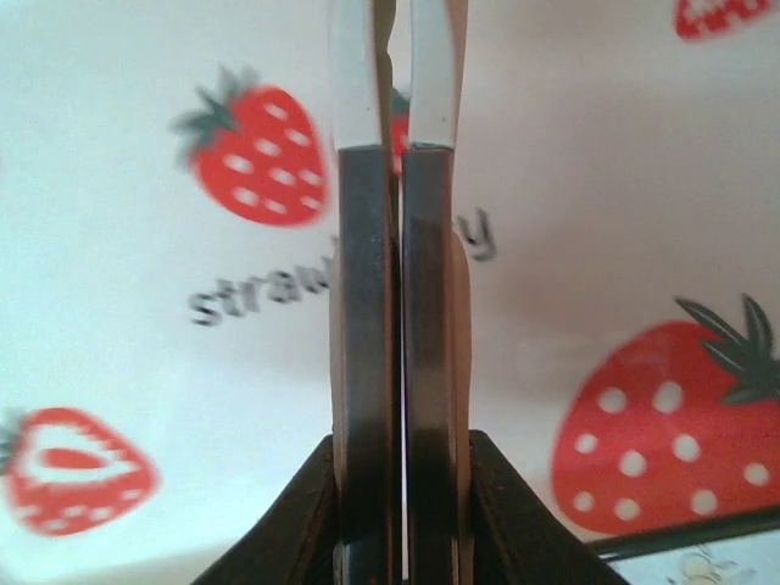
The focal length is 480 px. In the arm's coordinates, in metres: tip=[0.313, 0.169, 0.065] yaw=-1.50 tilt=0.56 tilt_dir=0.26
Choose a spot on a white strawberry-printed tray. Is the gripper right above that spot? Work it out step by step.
White strawberry-printed tray: at (159, 366)
Spot straight below the gripper: (401, 455)
Offset right in the picture ≈ -0.093 m
Offset up in the picture ≈ 0.014 m
Picture right, in the arm's axes = (cos(yaw), sin(yaw)) = (cos(-1.50), sin(-1.50)) = (0.071, -0.997)
Picture up, in the arm's axes = (-sin(yaw), cos(yaw)) = (0.997, 0.071)
Move = offset right × picture right + offset up × picture up = -0.093 × (0.071, -0.997) + 0.014 × (0.997, 0.071) = (0.007, 0.094) m
Target = tip + move = (0.313, 0.169) + (0.007, 0.094) = (0.320, 0.263) m
Length of the move = √(0.007² + 0.094²) = 0.094 m
Lined up (within 0.02 m)? 0.094 ≥ 0.02, so no
